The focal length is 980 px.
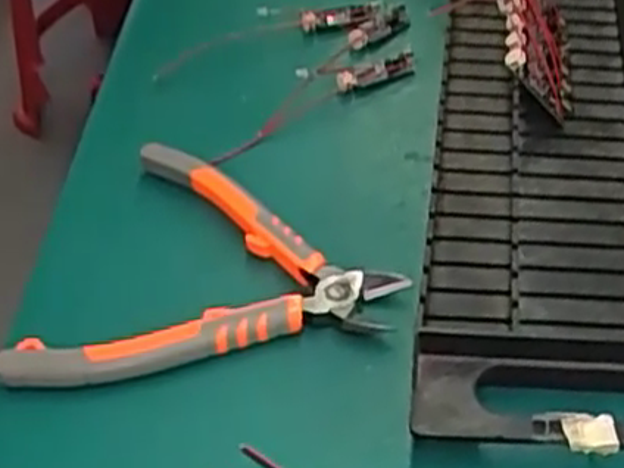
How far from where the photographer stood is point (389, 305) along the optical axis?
404 millimetres

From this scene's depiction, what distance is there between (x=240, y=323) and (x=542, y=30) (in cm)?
21.9

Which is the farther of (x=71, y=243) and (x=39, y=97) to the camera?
(x=39, y=97)

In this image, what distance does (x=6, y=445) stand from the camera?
397mm

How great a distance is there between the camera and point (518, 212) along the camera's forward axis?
1.396 ft

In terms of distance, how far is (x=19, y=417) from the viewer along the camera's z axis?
395 millimetres

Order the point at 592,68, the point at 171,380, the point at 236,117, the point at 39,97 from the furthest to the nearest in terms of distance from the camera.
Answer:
the point at 39,97 → the point at 236,117 → the point at 592,68 → the point at 171,380

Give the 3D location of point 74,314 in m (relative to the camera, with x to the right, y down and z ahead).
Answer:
(-0.118, 0.040, 0.516)

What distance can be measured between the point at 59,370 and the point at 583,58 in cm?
29.4

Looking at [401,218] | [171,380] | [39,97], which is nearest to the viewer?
[171,380]

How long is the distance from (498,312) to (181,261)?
0.16 m

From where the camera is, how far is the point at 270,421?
37.1cm

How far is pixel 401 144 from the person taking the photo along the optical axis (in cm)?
45.6

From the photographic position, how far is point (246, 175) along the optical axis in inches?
18.65

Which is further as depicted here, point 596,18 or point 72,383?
point 596,18

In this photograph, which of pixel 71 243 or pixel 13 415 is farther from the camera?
pixel 71 243

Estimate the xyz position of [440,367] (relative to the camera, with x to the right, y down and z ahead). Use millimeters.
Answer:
(47, 49, 358)

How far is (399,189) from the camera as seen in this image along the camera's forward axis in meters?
0.44

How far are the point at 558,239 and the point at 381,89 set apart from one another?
131 millimetres

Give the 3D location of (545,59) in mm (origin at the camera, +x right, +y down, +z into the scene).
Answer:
(114, -86, 467)

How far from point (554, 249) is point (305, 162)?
12.5 centimetres

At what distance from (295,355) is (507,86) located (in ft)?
0.59

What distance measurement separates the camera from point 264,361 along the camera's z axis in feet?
1.29
